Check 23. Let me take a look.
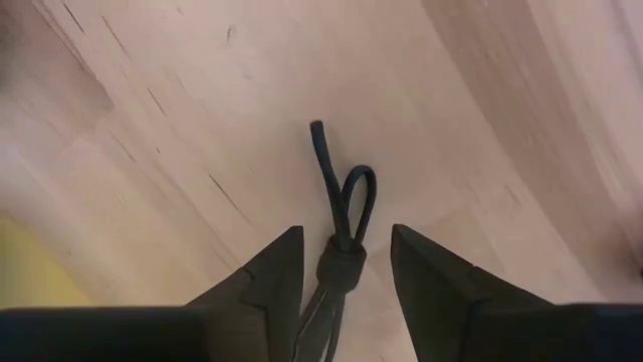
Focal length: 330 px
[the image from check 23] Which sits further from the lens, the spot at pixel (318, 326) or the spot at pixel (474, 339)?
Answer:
spot at pixel (318, 326)
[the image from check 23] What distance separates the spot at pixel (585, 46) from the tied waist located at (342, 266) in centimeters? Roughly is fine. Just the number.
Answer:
12
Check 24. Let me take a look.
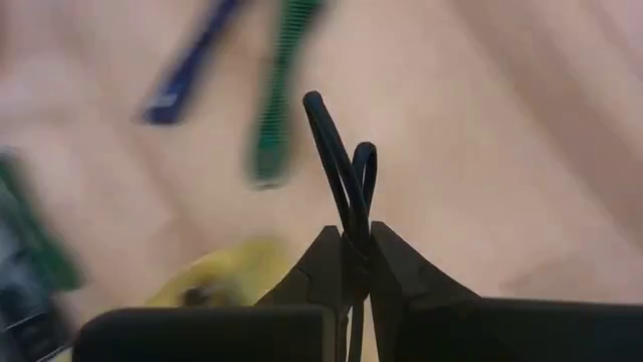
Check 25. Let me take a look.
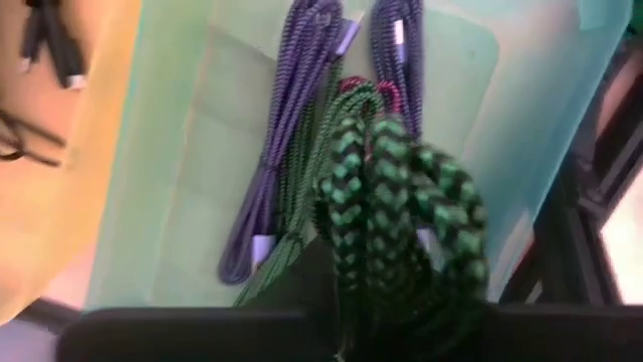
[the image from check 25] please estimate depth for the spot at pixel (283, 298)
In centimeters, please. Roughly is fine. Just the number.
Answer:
6
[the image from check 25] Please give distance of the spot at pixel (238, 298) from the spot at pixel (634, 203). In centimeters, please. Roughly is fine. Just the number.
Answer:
28
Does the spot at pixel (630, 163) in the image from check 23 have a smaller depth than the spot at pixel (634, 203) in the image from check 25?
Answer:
yes
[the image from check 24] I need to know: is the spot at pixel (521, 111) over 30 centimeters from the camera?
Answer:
no
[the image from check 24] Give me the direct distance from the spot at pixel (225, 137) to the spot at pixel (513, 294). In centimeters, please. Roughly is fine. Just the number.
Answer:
22
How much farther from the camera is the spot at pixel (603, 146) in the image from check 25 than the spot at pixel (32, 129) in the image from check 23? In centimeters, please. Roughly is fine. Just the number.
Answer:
8
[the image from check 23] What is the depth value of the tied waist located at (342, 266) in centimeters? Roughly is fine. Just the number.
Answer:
13
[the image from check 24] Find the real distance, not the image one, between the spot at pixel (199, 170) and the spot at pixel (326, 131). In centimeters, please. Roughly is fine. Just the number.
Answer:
19
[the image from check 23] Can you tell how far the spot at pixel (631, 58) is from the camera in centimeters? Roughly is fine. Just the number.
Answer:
11
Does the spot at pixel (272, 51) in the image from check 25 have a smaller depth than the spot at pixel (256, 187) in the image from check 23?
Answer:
no
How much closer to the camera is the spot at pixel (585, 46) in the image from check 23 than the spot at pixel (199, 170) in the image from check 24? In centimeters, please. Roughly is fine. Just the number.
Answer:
15
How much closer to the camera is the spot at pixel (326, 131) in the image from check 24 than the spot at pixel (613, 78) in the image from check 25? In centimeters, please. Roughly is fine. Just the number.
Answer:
10
